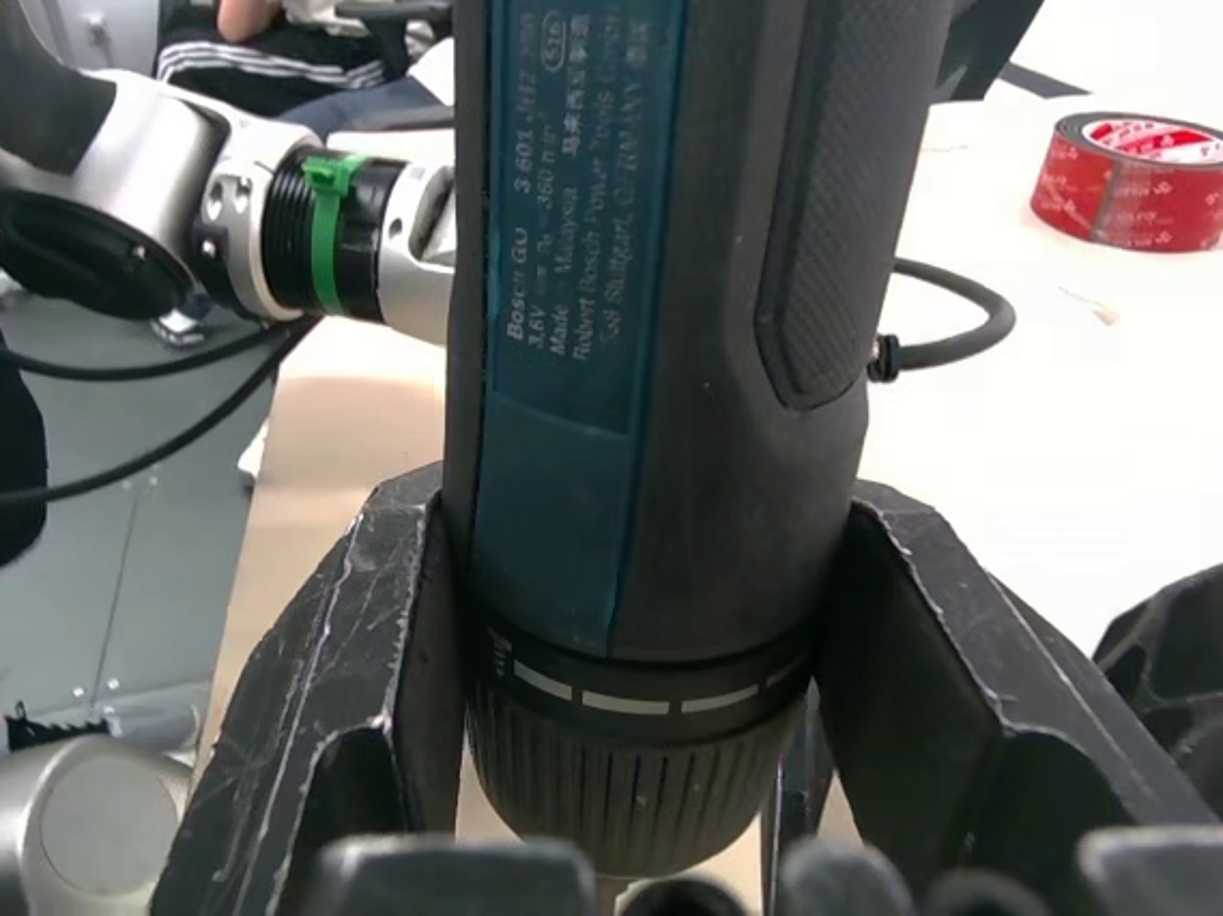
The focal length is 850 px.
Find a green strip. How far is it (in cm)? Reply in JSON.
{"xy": [325, 173], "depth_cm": 25.5}
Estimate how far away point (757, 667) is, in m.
0.07
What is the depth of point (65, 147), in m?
0.25
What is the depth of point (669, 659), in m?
0.07
